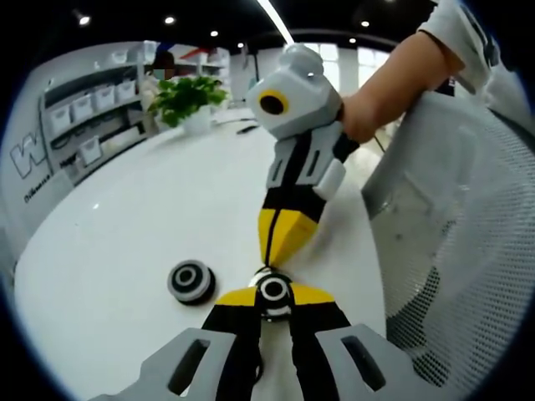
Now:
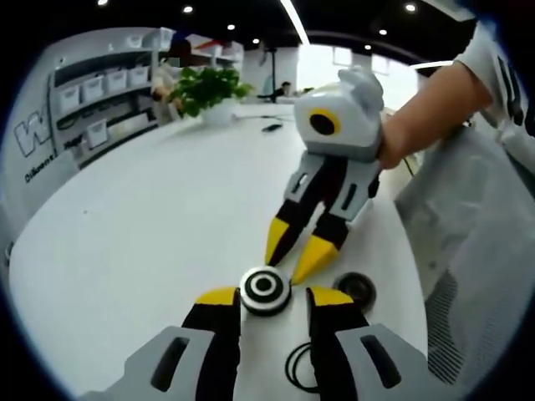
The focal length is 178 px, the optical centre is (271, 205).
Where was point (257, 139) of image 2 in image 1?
[234, 141]
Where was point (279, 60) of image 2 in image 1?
[262, 62]
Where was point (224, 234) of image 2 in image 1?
[177, 231]
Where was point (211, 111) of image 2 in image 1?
[190, 120]
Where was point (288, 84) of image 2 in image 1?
hidden
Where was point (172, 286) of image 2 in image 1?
[132, 278]
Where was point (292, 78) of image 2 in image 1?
hidden
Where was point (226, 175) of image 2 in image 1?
[192, 178]
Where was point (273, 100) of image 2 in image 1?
hidden
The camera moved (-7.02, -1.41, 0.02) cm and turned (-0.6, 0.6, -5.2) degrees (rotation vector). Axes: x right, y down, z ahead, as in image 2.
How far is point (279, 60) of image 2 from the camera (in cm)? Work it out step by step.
Match in image 1: (262, 62)
Lens distortion: too large to triangulate
Depth by eye ≈ 370.1 cm
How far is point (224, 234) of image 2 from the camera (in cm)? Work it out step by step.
Match in image 1: (177, 231)
Lens distortion: too large to triangulate
Depth by eye ≈ 20.7 cm
